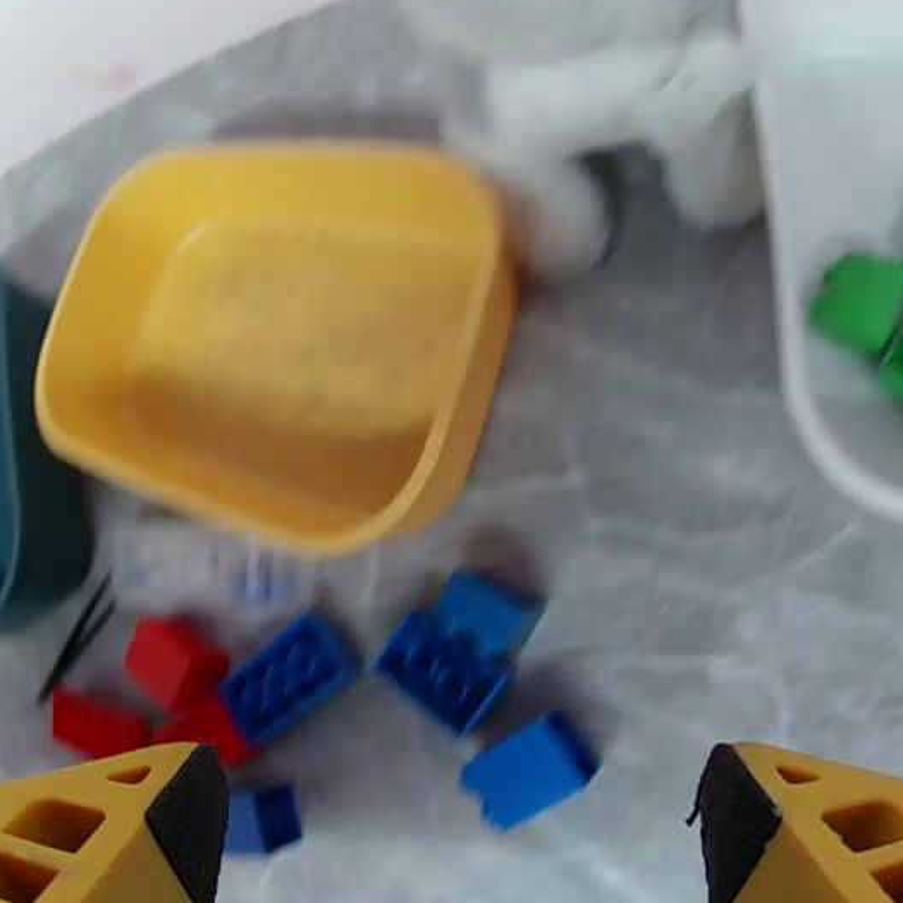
the small blue brick at (540,764) side relative to gripper (left/right) = right
the white tub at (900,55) L-R distance from jaws (centimeters; use signs: + is right) = 21.7
TCP to the white tub along tool axis (centimeters) = 26.4
remaining TCP advance to the small blue brick at (540,764) (centimeters) = 10.1
in-hand camera vertical offset from the gripper's centerline to the white tub (centimeters; positive means up) = 12.4
